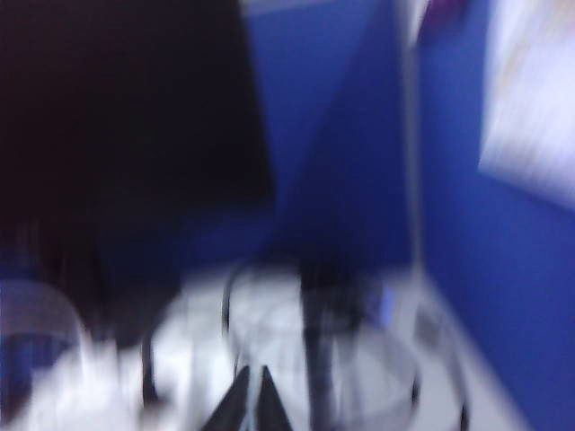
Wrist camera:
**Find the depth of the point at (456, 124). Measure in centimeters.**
Somewhere near 45.3 cm.

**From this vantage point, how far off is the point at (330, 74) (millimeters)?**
I'd say 584 mm.

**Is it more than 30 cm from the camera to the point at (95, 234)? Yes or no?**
Yes.

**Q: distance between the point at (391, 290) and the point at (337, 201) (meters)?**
About 0.179 m.

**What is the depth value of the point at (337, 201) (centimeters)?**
Its depth is about 64.9 cm.

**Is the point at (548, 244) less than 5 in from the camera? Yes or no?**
No.

